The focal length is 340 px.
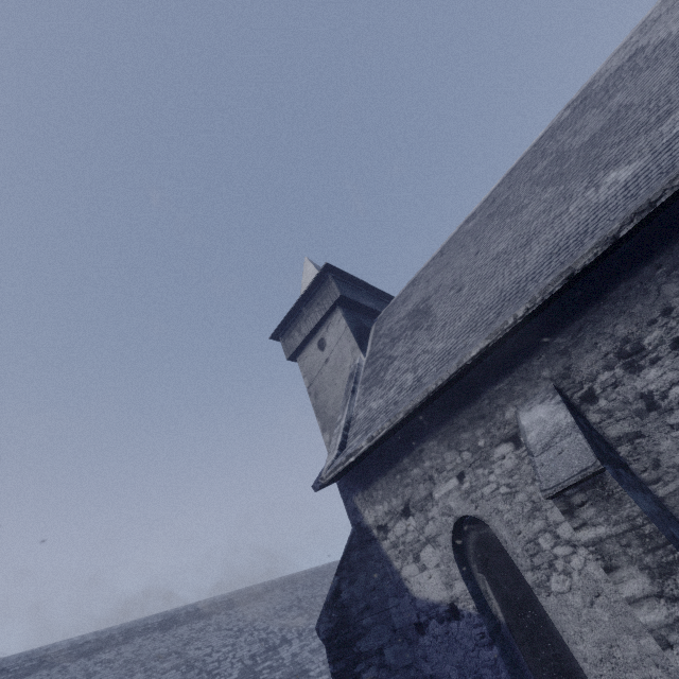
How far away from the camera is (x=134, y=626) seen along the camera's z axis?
1775 centimetres

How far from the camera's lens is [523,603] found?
16.0 feet

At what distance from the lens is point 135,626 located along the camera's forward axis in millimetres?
17781

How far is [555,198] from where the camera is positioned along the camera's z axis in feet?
22.3

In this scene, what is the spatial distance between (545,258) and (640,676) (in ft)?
17.8

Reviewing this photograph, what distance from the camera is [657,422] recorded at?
4020mm

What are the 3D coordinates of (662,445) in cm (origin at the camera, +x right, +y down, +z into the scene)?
(376, 123, 395)

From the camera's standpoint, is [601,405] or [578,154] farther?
[578,154]

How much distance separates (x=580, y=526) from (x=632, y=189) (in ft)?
15.2

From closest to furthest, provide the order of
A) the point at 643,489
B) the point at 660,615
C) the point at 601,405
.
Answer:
the point at 660,615 → the point at 643,489 → the point at 601,405

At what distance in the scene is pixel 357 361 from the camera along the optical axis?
37.3 ft

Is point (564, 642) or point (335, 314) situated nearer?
point (564, 642)

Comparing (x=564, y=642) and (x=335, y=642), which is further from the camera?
(x=335, y=642)

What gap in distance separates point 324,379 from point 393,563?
719cm

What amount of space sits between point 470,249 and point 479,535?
22.5 ft

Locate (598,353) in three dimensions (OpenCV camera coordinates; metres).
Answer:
(3.50, 0.19, 4.58)

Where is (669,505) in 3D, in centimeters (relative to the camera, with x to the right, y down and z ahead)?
(370, 186, 380)

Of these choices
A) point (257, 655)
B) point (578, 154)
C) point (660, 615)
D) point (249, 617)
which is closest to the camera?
point (660, 615)

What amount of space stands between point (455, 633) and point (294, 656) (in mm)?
17285

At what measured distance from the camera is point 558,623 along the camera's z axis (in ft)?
14.1

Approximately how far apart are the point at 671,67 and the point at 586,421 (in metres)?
6.83

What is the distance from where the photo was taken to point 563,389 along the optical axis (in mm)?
4793

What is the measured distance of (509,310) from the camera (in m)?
5.49
